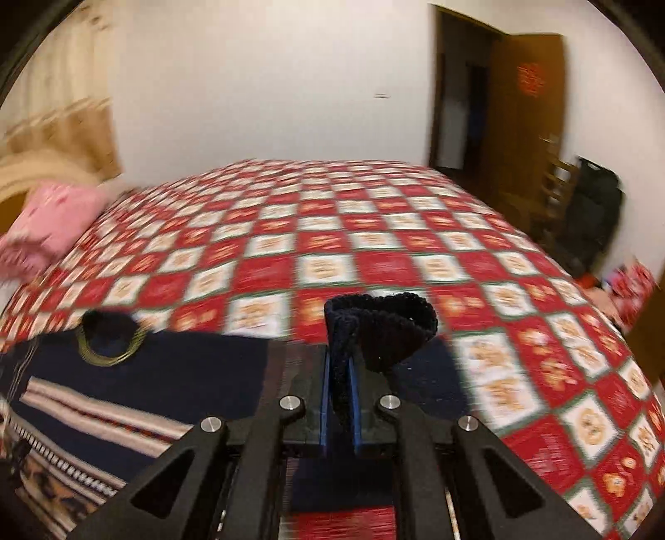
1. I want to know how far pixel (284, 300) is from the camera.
33.3 cm
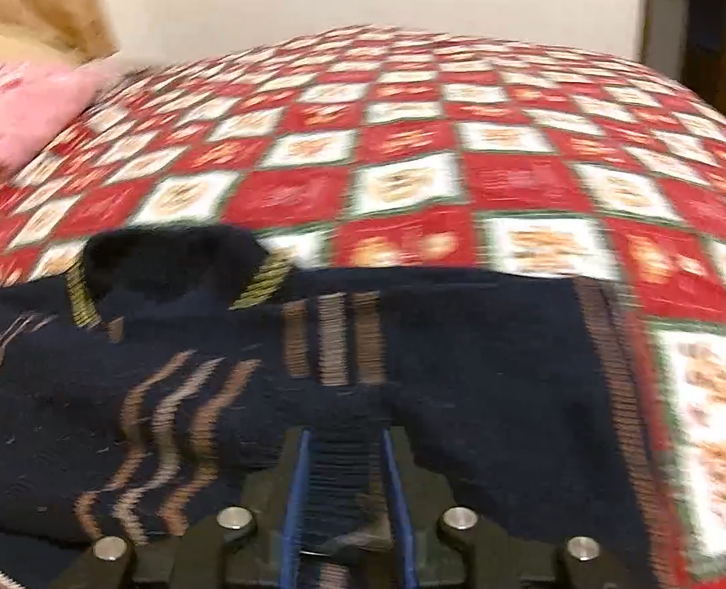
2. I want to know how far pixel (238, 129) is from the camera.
45.3 cm
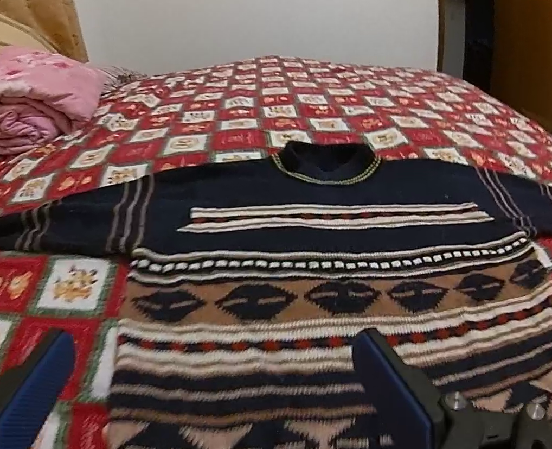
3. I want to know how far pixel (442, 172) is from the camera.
47.1 cm
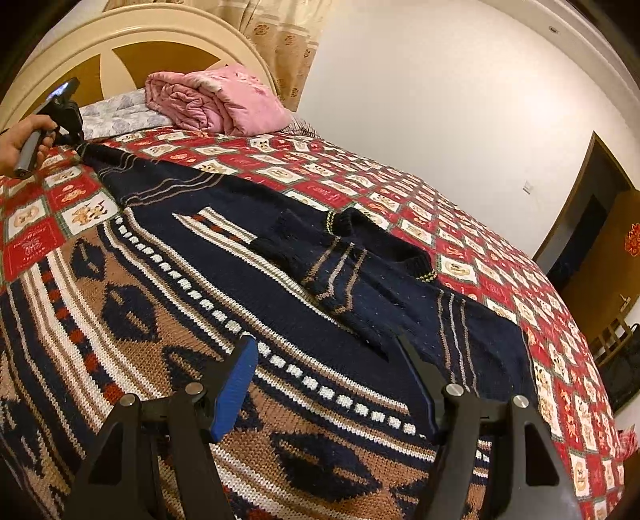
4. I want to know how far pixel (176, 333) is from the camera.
12.7 cm
